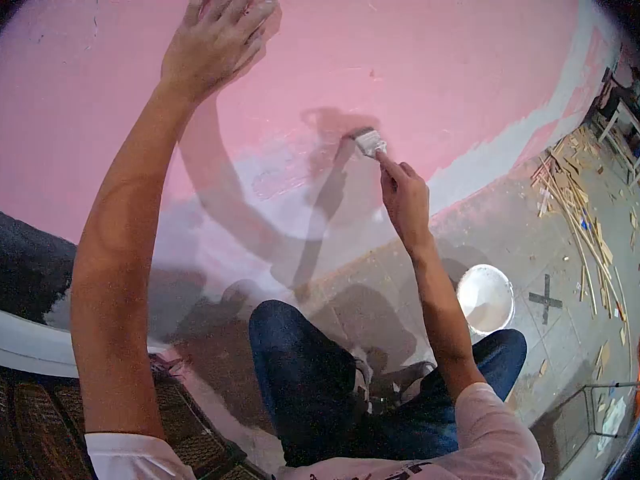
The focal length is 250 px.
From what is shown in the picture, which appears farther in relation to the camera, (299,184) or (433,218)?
(433,218)

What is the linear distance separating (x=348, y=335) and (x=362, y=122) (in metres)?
0.886

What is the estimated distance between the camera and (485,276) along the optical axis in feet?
2.897

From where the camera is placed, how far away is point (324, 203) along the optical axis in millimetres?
665

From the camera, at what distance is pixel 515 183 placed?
122.1 cm

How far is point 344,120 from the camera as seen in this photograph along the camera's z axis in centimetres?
44.1

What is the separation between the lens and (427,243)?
1.230ft

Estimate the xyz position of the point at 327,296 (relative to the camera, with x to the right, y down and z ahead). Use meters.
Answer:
(0.035, 0.260, 1.111)

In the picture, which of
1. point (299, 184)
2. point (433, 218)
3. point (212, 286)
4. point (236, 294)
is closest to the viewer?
point (299, 184)

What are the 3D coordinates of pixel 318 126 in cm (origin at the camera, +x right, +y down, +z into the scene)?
(-0.1, -21.4, 42.9)

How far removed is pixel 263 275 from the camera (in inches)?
33.47

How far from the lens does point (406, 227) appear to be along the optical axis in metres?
0.382

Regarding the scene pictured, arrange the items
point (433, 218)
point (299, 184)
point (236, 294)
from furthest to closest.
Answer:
point (433, 218), point (236, 294), point (299, 184)

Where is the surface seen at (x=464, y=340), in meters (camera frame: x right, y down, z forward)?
(0.263, 0.177, 0.359)

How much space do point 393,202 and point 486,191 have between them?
1.224 meters

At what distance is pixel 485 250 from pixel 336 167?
1.062 m

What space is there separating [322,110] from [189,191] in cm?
28.2

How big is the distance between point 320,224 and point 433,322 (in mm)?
456

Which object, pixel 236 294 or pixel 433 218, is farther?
pixel 433 218

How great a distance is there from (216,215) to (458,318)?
20.59 inches

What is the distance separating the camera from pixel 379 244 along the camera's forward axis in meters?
1.139

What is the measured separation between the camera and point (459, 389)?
330 millimetres
